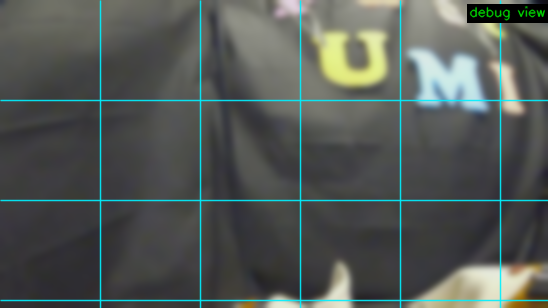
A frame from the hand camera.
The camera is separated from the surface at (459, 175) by 76.8cm.
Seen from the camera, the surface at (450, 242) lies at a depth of 79.7cm.
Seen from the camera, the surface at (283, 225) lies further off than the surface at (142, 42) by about 24.4cm.
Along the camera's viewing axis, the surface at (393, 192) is 85.9cm out.
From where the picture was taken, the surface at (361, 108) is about 91.1cm away.
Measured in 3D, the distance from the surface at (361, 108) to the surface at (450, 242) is 81.6cm.
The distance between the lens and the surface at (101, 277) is 51.9cm.
